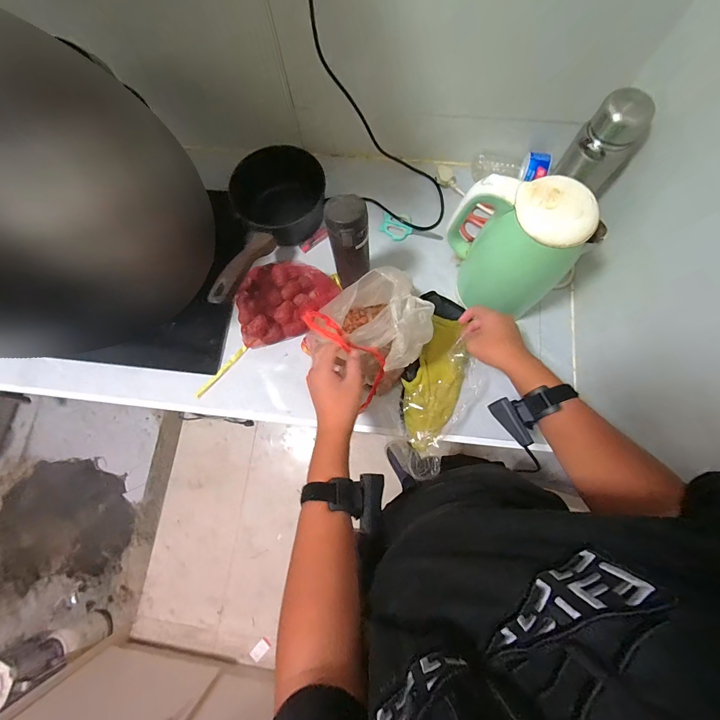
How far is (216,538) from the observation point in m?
1.281

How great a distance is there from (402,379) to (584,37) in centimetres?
61.4

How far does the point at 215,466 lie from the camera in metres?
1.334

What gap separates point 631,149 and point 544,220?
23.4 centimetres

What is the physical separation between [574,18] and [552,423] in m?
0.636

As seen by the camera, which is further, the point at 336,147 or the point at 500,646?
the point at 336,147

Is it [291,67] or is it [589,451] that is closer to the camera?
[589,451]

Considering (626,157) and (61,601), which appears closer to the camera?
(626,157)

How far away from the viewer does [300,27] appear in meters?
0.528

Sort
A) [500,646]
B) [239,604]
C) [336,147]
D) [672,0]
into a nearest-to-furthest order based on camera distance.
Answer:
1. [500,646]
2. [672,0]
3. [336,147]
4. [239,604]

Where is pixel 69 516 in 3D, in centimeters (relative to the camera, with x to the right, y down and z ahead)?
(-116.2, 62.7, 133.3)

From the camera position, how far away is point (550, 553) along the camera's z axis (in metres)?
0.256

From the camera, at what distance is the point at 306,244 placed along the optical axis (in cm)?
69.9

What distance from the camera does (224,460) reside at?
133.3 cm

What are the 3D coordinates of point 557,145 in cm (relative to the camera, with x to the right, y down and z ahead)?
(38.3, -41.5, 64.4)

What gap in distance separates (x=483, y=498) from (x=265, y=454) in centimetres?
111.7

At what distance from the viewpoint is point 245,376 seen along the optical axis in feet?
2.114

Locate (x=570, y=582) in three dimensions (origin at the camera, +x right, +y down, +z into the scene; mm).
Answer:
(140, 148, 219)

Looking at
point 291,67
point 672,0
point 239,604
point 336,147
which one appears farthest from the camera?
point 239,604

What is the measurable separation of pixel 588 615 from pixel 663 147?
61.1 centimetres

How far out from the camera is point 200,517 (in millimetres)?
1307

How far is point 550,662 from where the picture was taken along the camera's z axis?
191 millimetres

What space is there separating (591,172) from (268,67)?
58.0cm
